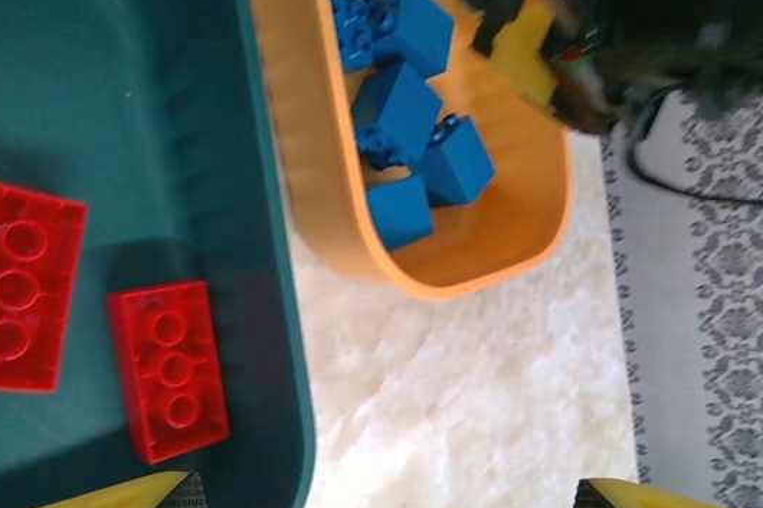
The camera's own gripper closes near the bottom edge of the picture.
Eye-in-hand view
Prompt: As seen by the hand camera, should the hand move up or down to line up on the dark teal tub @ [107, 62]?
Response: Up

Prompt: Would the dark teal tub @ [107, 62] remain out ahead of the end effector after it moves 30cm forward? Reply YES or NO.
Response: NO

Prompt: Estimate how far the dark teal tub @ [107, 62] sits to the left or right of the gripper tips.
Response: Left 10.9cm

